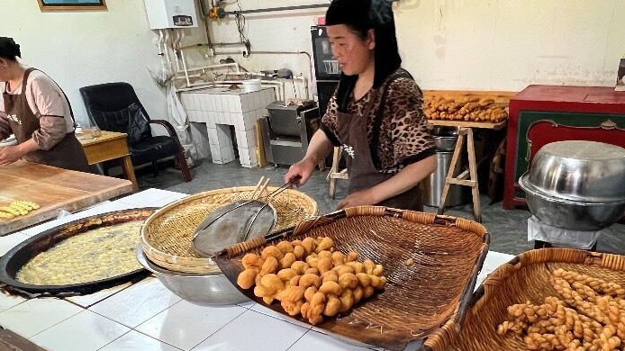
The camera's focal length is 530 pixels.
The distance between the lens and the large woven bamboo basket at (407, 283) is 104 cm.
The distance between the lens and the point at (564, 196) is 144 cm.
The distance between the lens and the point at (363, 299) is 98 cm.
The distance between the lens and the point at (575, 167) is 143 cm.
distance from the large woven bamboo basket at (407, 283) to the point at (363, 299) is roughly 11 cm
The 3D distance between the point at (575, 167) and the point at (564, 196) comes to 8 cm.
